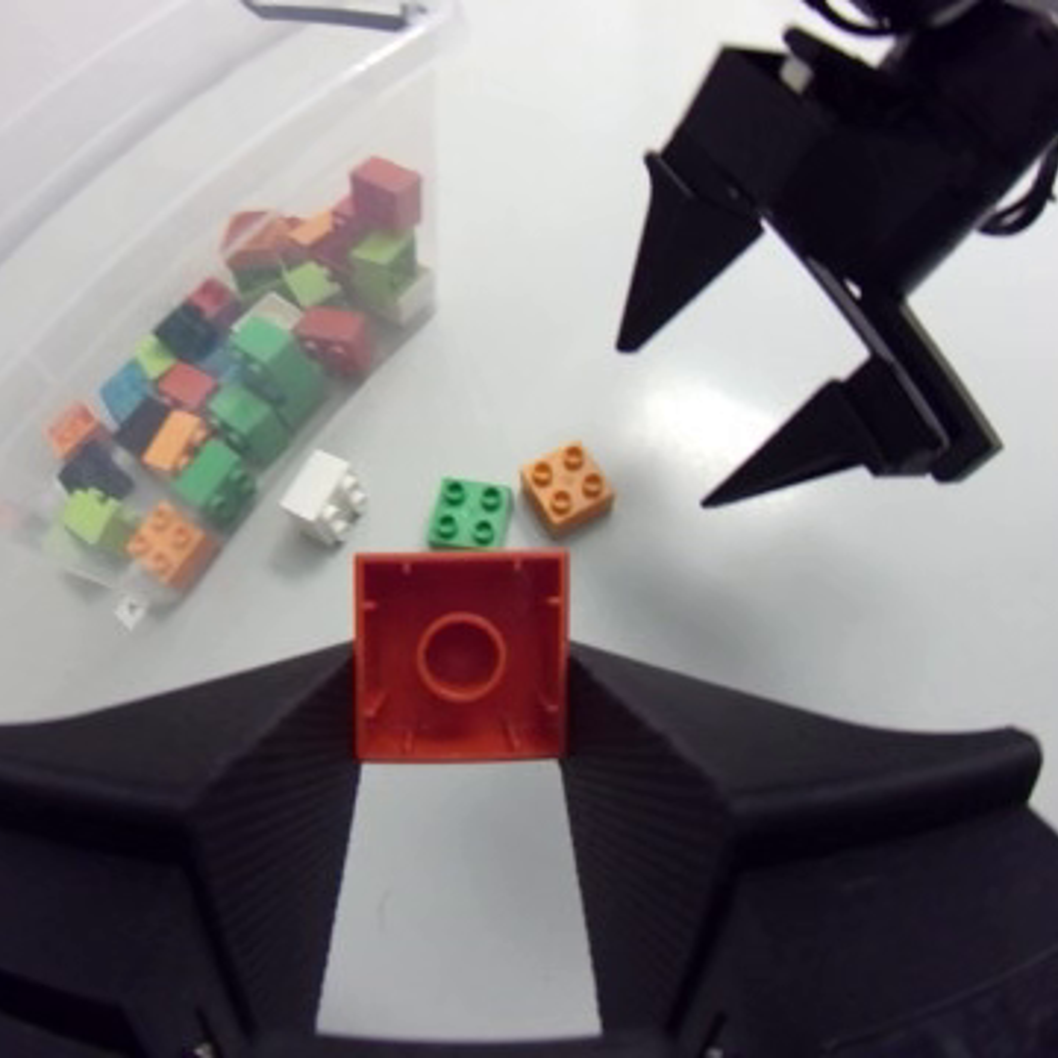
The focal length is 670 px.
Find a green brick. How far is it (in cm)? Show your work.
Position in the image: (471, 512)
Opposite edges: (433, 514), (509, 514)
Size in the image = 509 - 433 = 76 px
True size ≈ 3.3 cm
Distance = focal length * true size / size in the image = 670 * 3.3 / 76 = 29.1 cm
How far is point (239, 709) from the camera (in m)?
0.064
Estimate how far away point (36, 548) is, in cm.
20.4
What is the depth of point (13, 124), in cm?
23.8
